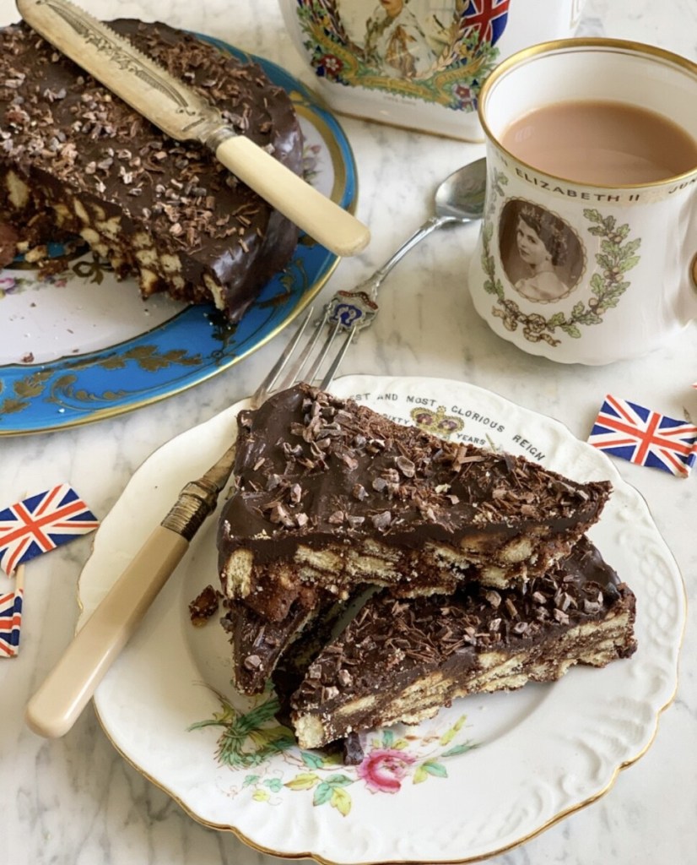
For the point at x=348, y=539 versus the point at x=394, y=228, closer to the camera is the point at x=348, y=539.
The range from the camera to the silver fork is 45.3 cm.
Relative to the camera, the point at x=560, y=707 sits at a depth of 42.9 cm.
The slice of chocolate cake @ x=383, y=508 has a depth from the camera of 43.1 cm.
The point at x=375, y=538 sits 43.0 cm from the camera.
